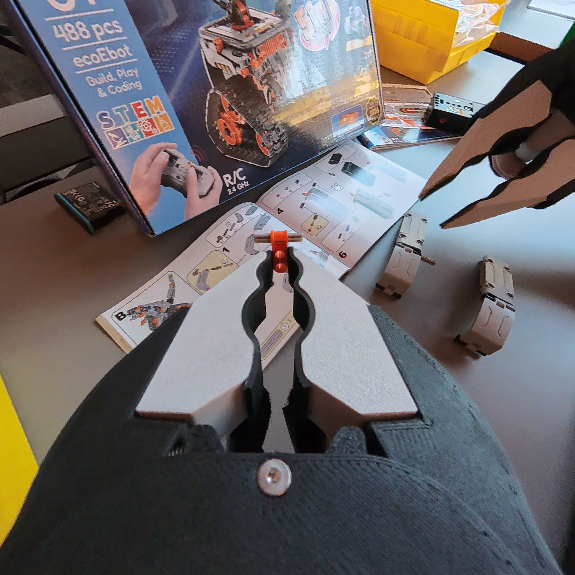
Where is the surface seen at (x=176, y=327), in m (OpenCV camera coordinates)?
(-0.034, 0.012, 0.087)

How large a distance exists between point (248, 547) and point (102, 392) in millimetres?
48

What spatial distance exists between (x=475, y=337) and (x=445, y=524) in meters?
0.218

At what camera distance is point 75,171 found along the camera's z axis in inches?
12.19

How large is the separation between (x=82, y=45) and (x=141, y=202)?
0.100 m

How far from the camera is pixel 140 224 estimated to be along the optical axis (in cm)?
22.3

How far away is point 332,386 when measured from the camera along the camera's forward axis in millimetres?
71

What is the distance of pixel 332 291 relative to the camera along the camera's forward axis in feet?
0.337

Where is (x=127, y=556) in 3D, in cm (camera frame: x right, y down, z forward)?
(-2.3, 3.9, 4.3)

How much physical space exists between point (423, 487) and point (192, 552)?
1.50 inches

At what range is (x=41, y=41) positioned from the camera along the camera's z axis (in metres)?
0.165

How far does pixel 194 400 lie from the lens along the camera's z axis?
6.8 cm

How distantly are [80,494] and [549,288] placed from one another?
37.5 centimetres

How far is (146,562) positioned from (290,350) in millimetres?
186

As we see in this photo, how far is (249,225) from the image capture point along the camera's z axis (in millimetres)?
268

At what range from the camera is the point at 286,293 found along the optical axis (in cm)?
23.8

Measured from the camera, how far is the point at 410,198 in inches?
13.11

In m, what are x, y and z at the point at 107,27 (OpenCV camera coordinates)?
(-0.119, -0.172, 0.180)
